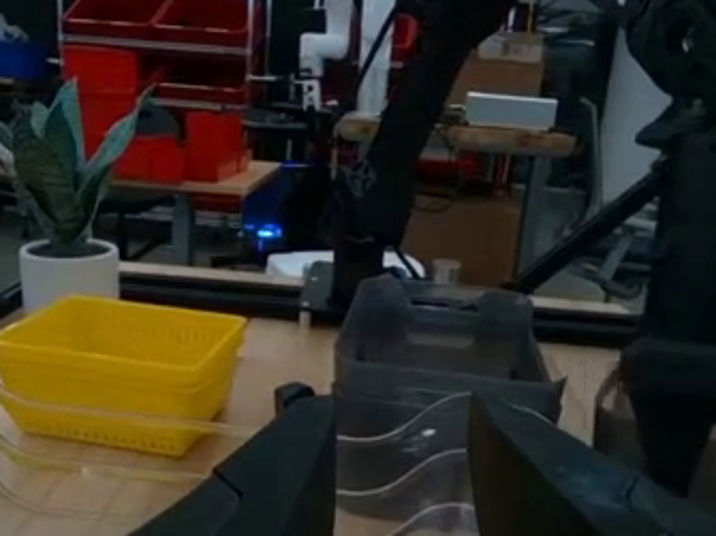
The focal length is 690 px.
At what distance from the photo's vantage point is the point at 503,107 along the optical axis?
243.7 cm

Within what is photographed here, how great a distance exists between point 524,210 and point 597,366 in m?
1.95

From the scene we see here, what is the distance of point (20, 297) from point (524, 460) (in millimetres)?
740

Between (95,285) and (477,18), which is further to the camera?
(95,285)

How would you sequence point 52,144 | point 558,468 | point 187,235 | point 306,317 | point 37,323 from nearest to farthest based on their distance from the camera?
1. point 558,468
2. point 37,323
3. point 52,144
4. point 306,317
5. point 187,235

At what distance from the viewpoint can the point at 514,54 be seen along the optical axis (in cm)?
270.7

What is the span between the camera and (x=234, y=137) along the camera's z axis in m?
2.50

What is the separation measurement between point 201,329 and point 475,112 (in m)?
2.05

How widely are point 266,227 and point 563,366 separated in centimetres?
220.0

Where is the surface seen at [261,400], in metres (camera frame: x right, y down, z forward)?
(-0.083, 0.115, 0.592)

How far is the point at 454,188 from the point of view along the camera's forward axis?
9.083ft

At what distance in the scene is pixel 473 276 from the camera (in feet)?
8.94

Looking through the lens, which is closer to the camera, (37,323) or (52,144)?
(37,323)

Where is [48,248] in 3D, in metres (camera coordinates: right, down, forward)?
(-0.314, -0.019, 0.698)

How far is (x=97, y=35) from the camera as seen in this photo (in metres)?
3.01

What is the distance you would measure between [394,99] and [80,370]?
1.192 ft

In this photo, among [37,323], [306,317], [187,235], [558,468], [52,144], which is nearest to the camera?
[558,468]

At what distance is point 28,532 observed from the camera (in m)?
0.39

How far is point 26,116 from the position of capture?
650 mm

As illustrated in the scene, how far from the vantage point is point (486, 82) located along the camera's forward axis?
270.6 cm

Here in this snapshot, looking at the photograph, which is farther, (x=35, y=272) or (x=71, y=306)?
(x=35, y=272)

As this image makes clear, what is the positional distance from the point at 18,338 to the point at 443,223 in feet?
7.49

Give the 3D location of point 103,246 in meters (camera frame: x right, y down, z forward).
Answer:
(-0.268, -0.022, 0.728)
